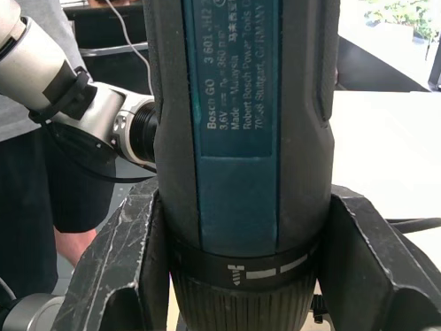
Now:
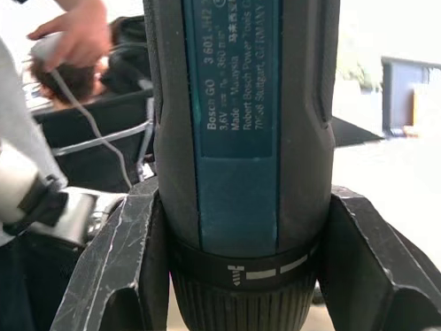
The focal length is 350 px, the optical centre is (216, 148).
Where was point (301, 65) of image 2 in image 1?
on the gripper
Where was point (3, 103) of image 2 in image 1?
out of view
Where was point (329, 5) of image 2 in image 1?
on the gripper
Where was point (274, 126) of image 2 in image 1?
on the gripper
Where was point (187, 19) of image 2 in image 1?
on the gripper
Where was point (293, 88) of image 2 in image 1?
on the gripper
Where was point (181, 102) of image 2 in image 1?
on the gripper
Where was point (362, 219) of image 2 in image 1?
on the gripper
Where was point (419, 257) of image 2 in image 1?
on the gripper
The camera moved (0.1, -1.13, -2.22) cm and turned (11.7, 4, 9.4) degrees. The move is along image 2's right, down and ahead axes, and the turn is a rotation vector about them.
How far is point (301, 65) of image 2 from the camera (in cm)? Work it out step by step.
In image 1: it moves with the camera, so can't triangulate
Estimated depth ≈ 5.9 cm
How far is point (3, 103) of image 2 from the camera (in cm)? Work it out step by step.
In image 1: out of view, so can't triangulate
Estimated depth ≈ 54.5 cm
